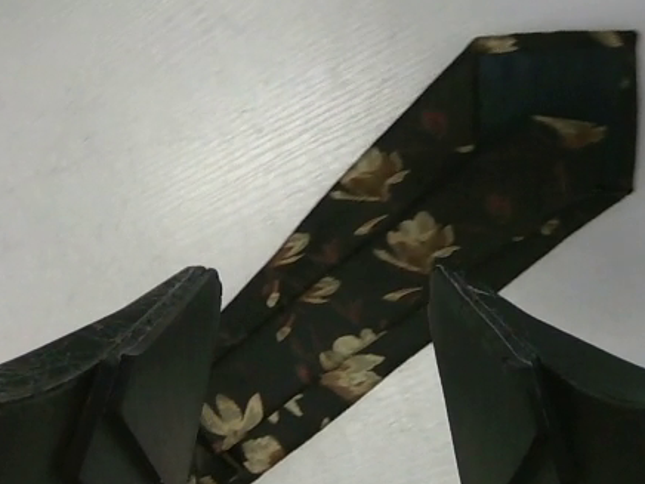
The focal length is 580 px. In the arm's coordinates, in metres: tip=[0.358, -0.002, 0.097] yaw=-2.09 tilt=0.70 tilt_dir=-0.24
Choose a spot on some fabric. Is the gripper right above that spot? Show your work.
Fabric: at (511, 153)
Going straight down, the gripper lands at: (367, 185)
Offset right in the picture ≈ 0.055 m
Offset up in the picture ≈ 0.016 m
Picture right, in the arm's axes = (cos(yaw), sin(yaw)) = (cos(-2.09), sin(-2.09)) = (-0.496, -0.868)
Picture up, in the arm's axes = (-sin(yaw), cos(yaw)) = (0.868, -0.496)
Move = offset right × picture right + offset up × picture up = 0.055 × (-0.496, -0.868) + 0.016 × (0.868, -0.496) = (-0.013, -0.056) m
Target = tip + move = (0.358, -0.002) + (-0.013, -0.056) = (0.345, -0.058) m
Length of the move = √((-0.013)² + (-0.056)²) = 0.057 m
Lined up (within 0.02 m)? 0.057 ≥ 0.02, so no
